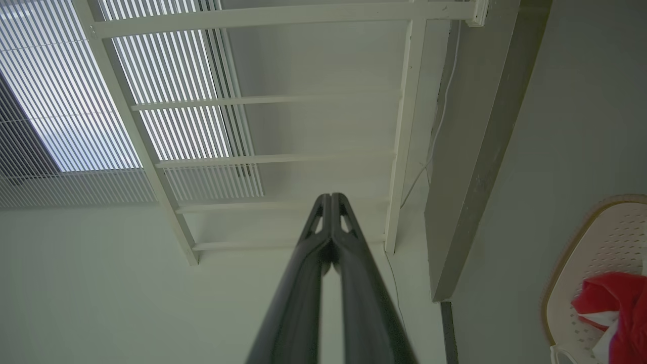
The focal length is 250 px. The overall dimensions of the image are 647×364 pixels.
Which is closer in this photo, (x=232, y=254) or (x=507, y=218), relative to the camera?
(x=507, y=218)

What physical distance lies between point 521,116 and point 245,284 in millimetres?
1084

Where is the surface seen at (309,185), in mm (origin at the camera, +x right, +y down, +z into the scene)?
(-60, 23, 1102)

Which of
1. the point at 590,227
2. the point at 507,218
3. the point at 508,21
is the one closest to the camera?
the point at 590,227

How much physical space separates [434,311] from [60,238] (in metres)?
1.73

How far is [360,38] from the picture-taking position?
83.1 cm

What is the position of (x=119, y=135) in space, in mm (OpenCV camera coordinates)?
(-881, -194, 1043)

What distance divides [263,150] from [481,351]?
1060 millimetres

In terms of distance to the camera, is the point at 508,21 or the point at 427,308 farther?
the point at 427,308

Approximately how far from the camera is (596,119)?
402mm

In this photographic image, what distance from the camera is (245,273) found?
1.04m

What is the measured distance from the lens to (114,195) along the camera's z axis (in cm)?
119.9

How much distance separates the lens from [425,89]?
0.90 m

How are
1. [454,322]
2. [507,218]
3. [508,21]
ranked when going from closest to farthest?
[508,21], [507,218], [454,322]

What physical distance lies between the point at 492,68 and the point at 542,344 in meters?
0.64

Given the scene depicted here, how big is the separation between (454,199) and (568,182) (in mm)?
334

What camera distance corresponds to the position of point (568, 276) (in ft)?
1.15

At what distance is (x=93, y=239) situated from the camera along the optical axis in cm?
112.0

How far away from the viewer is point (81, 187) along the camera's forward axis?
1172mm

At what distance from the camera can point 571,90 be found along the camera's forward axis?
17.47 inches

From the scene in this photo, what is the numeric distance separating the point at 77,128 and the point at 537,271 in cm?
167.6

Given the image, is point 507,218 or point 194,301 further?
point 194,301

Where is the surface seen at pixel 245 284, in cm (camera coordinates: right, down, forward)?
(-32.2, 43.5, 102.1)
